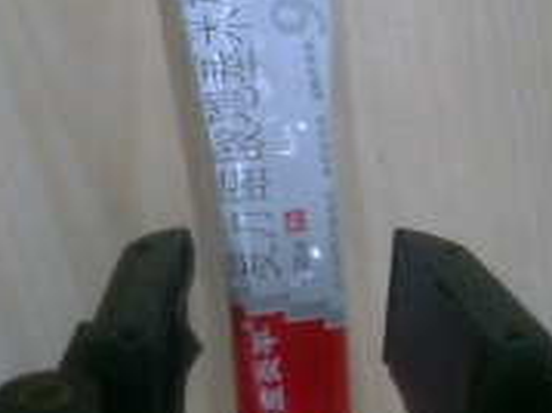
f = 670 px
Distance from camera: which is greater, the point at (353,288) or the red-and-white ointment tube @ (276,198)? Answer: The point at (353,288), by depth.
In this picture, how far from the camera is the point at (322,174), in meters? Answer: 0.110 meters or so.
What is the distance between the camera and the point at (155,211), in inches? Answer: The depth is 4.9 inches.
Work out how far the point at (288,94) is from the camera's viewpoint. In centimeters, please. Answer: About 10.8 centimeters.
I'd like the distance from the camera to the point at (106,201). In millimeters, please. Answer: The point at (106,201) sits about 122 millimeters away.
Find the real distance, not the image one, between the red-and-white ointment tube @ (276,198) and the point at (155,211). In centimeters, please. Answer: 2.7 centimeters
